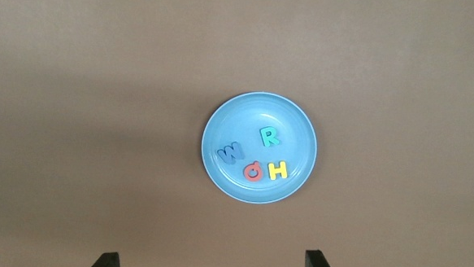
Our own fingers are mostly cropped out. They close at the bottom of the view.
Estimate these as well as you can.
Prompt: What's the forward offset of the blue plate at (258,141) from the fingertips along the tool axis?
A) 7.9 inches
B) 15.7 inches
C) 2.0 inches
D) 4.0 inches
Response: B)

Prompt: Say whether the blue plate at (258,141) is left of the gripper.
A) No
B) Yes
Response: A)

